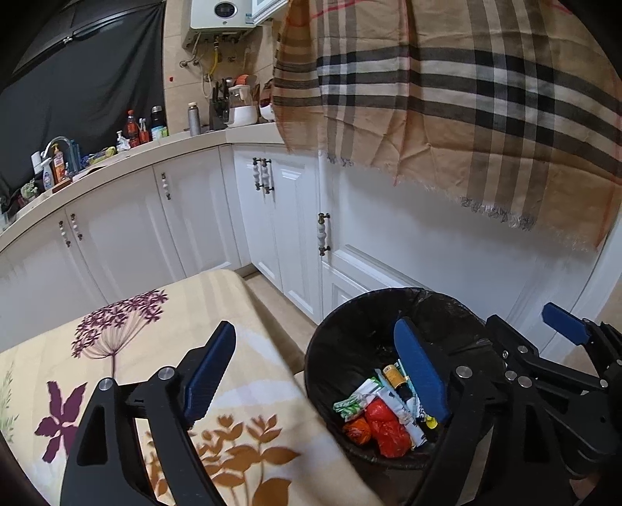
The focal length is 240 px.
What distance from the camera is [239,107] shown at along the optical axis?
962 mm

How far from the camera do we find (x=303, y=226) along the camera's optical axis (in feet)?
2.23

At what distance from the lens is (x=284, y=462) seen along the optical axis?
0.11 meters

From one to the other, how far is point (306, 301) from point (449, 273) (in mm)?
580

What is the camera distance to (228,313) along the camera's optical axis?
0.765 ft

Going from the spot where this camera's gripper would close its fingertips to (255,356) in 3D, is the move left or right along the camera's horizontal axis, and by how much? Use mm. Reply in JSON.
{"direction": "left", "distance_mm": 51}

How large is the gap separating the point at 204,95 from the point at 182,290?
1.41m

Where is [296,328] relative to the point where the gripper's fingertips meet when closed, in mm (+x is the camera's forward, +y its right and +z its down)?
(811, -73, 240)

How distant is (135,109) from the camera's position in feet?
2.93

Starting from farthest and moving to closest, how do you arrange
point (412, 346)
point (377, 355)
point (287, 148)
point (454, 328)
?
1. point (287, 148)
2. point (377, 355)
3. point (454, 328)
4. point (412, 346)

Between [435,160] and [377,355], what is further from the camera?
[377,355]

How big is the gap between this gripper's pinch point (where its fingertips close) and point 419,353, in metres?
0.06

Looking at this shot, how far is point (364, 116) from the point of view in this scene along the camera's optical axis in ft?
1.01

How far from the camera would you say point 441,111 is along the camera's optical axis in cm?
22.0

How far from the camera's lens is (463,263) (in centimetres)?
33.5

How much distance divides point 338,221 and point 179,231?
0.74 m

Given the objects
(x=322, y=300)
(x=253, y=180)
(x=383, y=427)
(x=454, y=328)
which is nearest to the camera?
(x=383, y=427)

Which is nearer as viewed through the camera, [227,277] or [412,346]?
[412,346]

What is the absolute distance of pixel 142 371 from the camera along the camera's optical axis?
0.543 feet

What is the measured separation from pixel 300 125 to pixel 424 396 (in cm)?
47.5

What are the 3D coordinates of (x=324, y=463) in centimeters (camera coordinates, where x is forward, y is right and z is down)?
(11.4, 0.7, 13.2)

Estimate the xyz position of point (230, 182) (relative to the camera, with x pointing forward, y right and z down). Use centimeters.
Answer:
(96.9, -37.2, -34.6)

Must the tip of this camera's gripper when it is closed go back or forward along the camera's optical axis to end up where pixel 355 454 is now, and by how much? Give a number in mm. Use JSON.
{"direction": "forward", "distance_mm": 39}

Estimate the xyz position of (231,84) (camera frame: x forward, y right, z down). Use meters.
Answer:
(1.023, -0.470, -1.003)

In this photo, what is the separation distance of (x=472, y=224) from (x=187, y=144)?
957 millimetres

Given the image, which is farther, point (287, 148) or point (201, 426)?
point (287, 148)

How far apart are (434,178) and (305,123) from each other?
0.927 feet
